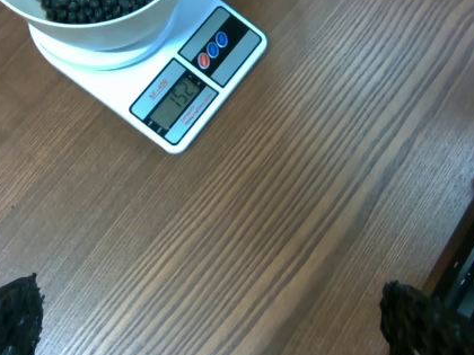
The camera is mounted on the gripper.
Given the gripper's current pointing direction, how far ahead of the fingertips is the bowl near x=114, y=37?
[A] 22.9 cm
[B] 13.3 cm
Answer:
A
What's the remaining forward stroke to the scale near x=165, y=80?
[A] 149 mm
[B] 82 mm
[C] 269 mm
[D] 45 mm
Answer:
C
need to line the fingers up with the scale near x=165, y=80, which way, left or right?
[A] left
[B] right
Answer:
A
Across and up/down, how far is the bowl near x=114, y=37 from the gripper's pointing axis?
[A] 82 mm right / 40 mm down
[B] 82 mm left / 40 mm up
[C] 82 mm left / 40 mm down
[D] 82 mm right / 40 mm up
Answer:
B
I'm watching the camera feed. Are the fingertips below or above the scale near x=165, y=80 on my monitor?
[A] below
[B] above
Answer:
A
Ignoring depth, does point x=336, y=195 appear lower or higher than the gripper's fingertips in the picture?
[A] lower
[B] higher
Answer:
B
